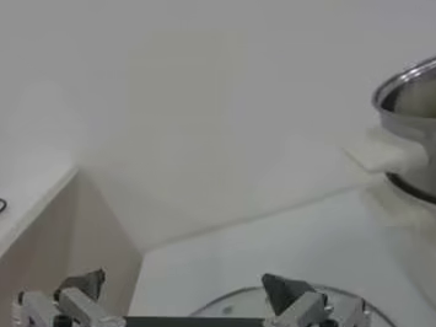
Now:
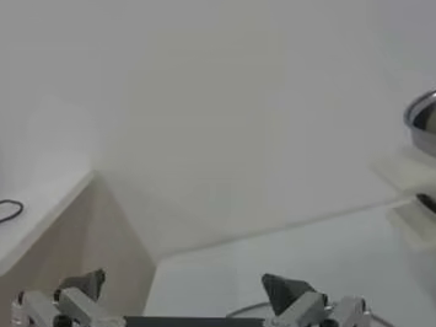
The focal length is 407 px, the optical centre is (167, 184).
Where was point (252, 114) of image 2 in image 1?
[231, 103]
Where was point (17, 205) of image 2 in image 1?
[1, 203]
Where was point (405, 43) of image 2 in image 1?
[378, 28]
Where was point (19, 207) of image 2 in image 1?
[2, 204]
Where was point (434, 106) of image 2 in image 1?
[401, 88]
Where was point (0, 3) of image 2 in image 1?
out of view
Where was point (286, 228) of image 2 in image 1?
[269, 214]
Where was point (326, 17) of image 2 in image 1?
[299, 5]
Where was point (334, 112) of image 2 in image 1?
[311, 98]
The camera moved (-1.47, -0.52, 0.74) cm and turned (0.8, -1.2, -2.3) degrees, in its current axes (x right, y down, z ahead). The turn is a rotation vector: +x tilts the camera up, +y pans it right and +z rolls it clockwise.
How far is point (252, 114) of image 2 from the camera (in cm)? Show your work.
In image 1: (231, 103)
Lens distortion: small
Corrected for the turn = (231, 103) rotated by (-0.8, 1.2, 2.3) degrees = (243, 111)
Disparity in x = 243 - 252 = -9 px, too small to triangulate
Depth ≈ 67.8 cm
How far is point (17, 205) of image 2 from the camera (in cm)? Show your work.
In image 1: (1, 203)
Lens distortion: small
Corrected for the turn = (1, 203) rotated by (-0.8, 1.2, 2.3) degrees = (10, 202)
Disparity in x = 10 - 17 = -7 px, too small to triangulate
Depth ≈ 64.6 cm
